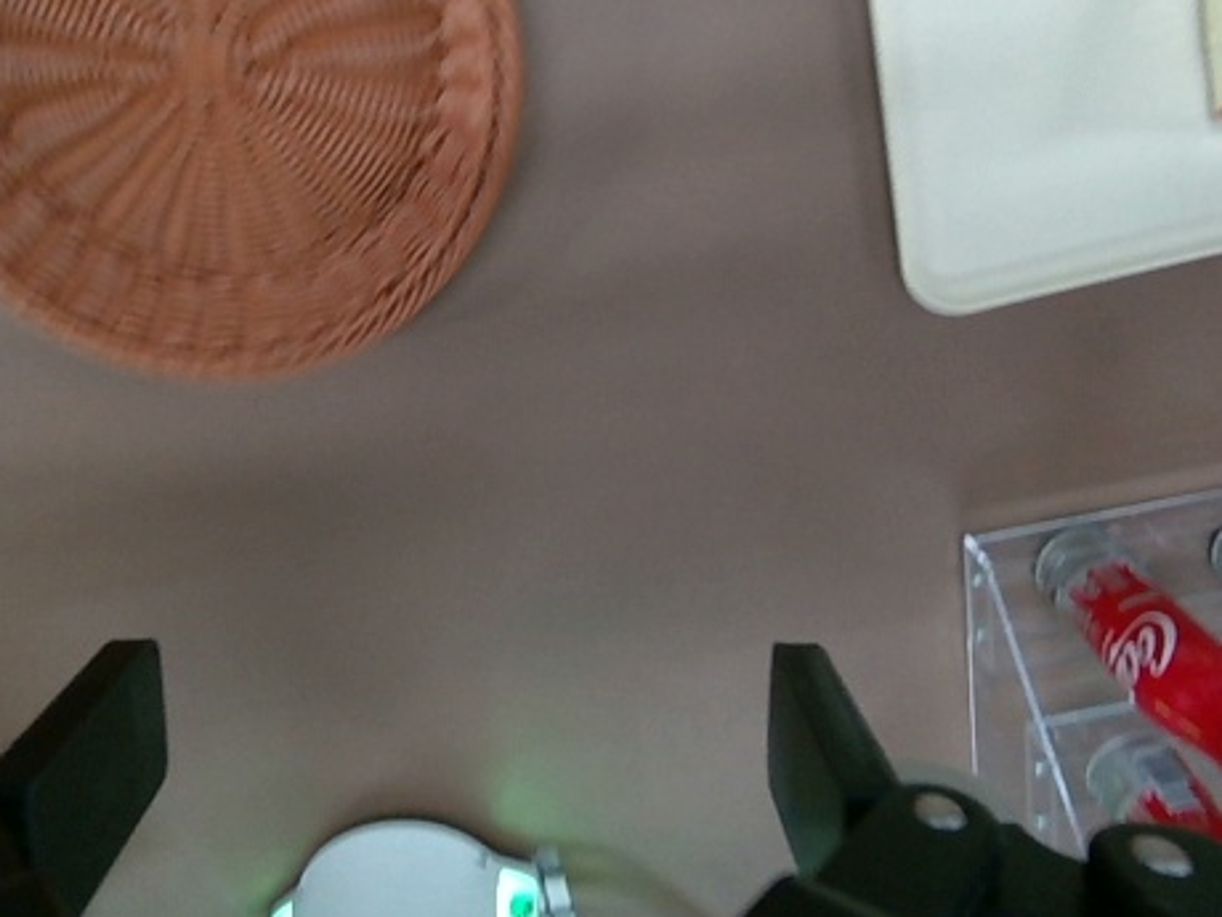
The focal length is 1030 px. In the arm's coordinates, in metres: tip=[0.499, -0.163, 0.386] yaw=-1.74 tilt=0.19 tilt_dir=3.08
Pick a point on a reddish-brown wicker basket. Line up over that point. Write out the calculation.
Reddish-brown wicker basket: pixel (179, 25)
Spot straight below the gripper: (505, 192)
Gap right in the image ~ -0.150 m
Gap up in the image ~ 0.073 m
Image right, in the arm's axes = (cos(yaw), sin(yaw)) = (cos(-1.74), sin(-1.74)) = (-0.168, -0.986)
Image up, in the arm's axes = (-sin(yaw), cos(yaw)) = (0.986, -0.168)
Move = gap right * image right + gap up * image up = -0.150 * (-0.168, -0.986) + 0.073 * (0.986, -0.168) = (0.097, 0.136) m
Goal = tip + move = (0.499, -0.163) + (0.097, 0.136) = (0.596, -0.027) m
Distance to move = sqrt(0.097**2 + 0.136**2) = 0.167 m
Lined up before the move (within 0.02 m)? 0.167 >= 0.02, so no
